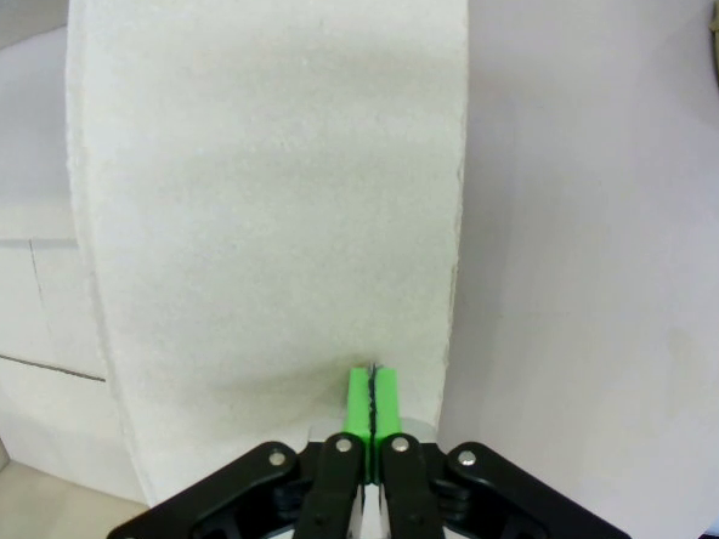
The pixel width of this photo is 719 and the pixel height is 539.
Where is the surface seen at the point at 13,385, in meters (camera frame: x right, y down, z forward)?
(-0.271, 0.091, 0.263)

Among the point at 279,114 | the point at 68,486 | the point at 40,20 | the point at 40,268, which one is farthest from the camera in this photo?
the point at 68,486

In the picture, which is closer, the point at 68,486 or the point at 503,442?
the point at 503,442

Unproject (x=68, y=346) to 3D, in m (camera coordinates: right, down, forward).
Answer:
(-0.190, 0.050, 0.243)

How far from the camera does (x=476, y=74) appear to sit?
178 millimetres

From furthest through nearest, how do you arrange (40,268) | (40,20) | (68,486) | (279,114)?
(68,486) → (40,268) → (40,20) → (279,114)

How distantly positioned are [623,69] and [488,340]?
150 mm

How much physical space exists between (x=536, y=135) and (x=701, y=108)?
10.0cm

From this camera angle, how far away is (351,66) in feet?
0.39

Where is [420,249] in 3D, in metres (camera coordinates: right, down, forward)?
(0.019, -0.006, 0.135)

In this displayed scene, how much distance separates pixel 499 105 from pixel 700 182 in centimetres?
11.7

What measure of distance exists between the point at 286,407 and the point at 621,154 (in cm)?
18.5

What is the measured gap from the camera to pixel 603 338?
206mm

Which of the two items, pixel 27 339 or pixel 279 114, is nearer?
pixel 279 114

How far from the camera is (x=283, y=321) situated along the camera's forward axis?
14.1 cm

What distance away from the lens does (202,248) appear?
0.13m

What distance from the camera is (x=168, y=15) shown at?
0.11 meters

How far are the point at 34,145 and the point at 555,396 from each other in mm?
331

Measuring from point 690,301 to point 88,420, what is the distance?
1.291ft

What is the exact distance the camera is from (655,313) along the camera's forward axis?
0.652 ft

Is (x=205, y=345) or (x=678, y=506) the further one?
(x=678, y=506)

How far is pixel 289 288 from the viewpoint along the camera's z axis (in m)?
0.14

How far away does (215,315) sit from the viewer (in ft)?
0.46
